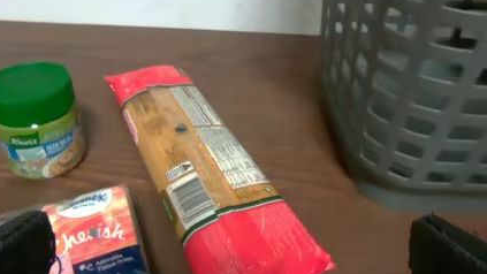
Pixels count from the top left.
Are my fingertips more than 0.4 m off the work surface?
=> No
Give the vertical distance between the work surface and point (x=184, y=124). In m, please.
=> 0.031 m
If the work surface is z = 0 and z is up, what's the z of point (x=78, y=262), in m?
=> 0.055 m
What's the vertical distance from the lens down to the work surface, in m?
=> 0.244 m
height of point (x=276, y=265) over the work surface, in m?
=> 0.027 m
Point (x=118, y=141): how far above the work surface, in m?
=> 0.000 m
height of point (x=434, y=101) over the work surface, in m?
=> 0.110 m
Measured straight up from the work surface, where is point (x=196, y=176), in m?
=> 0.031 m
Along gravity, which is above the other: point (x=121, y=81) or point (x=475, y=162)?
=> Point (x=475, y=162)
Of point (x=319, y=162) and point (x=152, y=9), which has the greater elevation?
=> Point (x=152, y=9)
